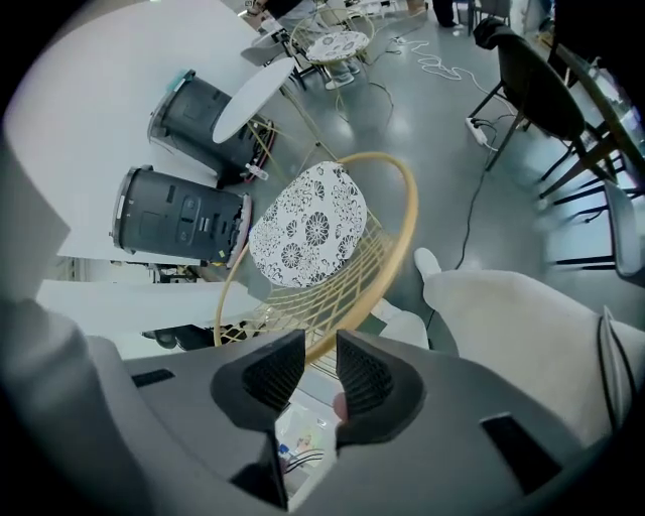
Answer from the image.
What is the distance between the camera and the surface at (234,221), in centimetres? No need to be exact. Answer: Somewhere near 120 cm.
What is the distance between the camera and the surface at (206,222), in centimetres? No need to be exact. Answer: Somewhere near 99 cm.
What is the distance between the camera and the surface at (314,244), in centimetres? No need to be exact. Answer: Somewhere near 44 cm.
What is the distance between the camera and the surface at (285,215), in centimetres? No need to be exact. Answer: Somewhere near 51 cm.
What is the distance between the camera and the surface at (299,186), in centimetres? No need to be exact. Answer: Somewhere near 49 cm.
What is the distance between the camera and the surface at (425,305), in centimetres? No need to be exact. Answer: Somewhere near 66 cm.
